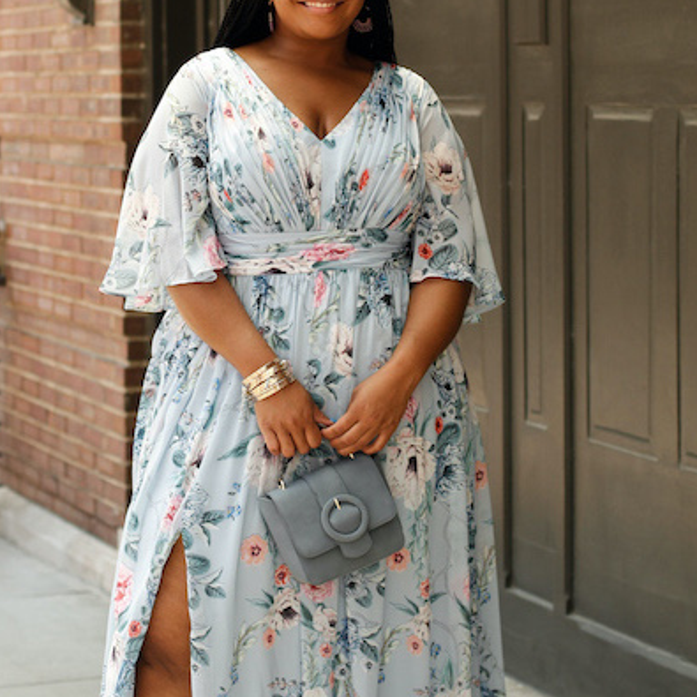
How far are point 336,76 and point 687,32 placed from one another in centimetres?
130

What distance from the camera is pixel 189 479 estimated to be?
3.48m

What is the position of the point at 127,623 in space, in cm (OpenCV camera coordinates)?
(-38, 47, 349)

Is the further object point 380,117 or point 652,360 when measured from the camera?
point 652,360

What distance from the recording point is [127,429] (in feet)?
22.2

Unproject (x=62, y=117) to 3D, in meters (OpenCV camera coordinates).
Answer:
(-1.00, -0.81, 7.14)

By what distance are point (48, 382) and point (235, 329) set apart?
4111 mm

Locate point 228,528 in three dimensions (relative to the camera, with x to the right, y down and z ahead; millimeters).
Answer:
(-202, 303, 3447)

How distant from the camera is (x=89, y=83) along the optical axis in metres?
6.88

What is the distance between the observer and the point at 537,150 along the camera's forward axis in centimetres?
518

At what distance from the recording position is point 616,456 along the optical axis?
16.2 ft

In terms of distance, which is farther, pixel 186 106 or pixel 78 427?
pixel 78 427

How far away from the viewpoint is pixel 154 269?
3.51 meters

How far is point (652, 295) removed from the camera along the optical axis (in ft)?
15.6

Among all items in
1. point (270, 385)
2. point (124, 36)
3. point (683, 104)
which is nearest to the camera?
point (270, 385)

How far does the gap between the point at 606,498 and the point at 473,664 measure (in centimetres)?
140

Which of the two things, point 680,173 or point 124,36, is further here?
point 124,36

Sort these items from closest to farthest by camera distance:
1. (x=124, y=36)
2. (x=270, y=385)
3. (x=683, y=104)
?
(x=270, y=385), (x=683, y=104), (x=124, y=36)

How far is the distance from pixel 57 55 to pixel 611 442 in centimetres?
303

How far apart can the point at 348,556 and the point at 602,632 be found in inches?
69.7

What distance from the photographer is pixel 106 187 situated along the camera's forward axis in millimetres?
6750

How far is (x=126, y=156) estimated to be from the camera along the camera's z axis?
6.61 m

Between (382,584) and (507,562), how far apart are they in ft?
6.35
